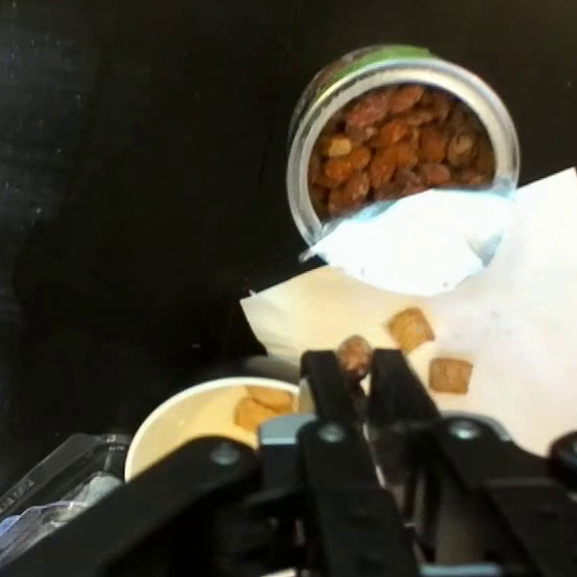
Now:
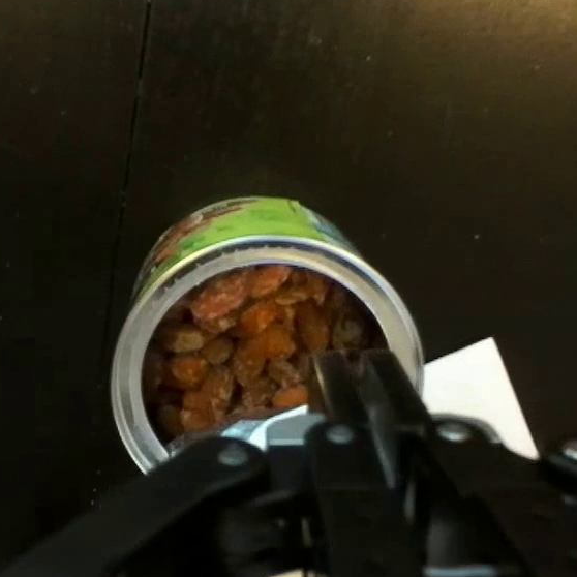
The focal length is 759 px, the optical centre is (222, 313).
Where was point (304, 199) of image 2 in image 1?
[434, 46]
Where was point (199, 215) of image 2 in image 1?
[350, 56]
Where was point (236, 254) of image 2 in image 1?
[385, 74]
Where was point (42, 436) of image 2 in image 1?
[211, 234]
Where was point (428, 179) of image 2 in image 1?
[534, 33]
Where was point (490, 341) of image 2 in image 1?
[572, 171]
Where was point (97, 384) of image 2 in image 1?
[256, 194]
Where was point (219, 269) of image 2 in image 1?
[371, 85]
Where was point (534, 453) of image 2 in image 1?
out of view
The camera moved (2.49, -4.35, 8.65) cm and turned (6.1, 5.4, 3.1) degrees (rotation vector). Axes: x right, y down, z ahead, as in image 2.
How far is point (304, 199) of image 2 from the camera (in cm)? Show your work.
In image 1: (434, 46)
Lens distortion: small
Without the rotation = (434, 46) rotated by (-6.1, -5.4, -3.1) degrees = (342, 130)
Disparity in y = 130 - 199 = -69 px
Pixels from centre = 130 - 313 = -183 px
Depth = (focal length × move down - pixels from centre × move ahead) / disparity = (759 × (-4.35) - (-183) × 8.65) / (-69) = (-3301.65 - (-1582.95)) / (-69) = -1718.7 / (-69) = 24.9 cm
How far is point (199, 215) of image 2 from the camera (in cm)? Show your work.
In image 1: (350, 56)
Lens distortion: small
Without the rotation = (350, 56) rotated by (-6.1, -5.4, -3.1) degrees = (263, 141)
Disparity in y = 141 - 215 = -74 px
Pixels from centre = 141 - 313 = -172 px
Depth = (focal length × move down - pixels from centre × move ahead) / disparity = (759 × (-4.35) - (-172) × 8.65) / (-74) = (-3301.65 - (-1487.8)) / (-74) = -1813.85 / (-74) = 24.5 cm
